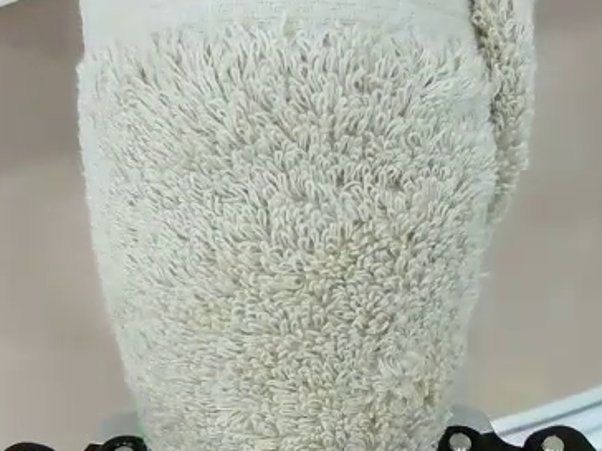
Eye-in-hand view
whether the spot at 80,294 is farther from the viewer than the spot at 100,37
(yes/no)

yes

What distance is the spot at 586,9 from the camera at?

It's roughly 31.6 cm from the lens.

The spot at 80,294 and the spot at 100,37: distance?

It's about 27.9 cm.

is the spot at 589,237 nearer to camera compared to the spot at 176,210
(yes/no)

no

